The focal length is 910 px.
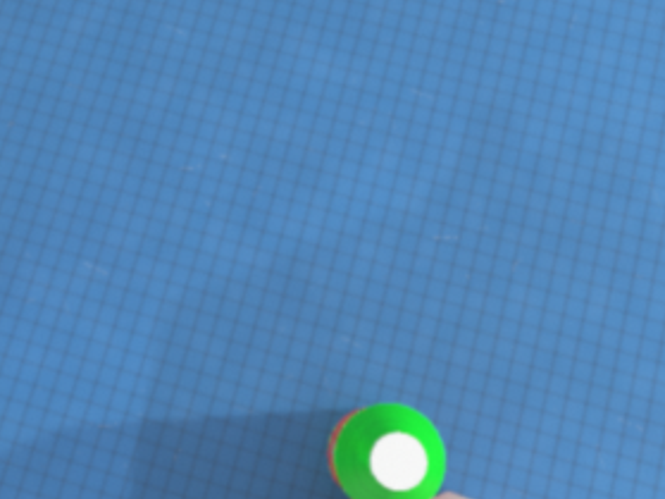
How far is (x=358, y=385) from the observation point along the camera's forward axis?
0.677 meters

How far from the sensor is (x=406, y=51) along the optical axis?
730mm

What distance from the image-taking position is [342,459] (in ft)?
1.829

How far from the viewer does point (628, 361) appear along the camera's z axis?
691mm
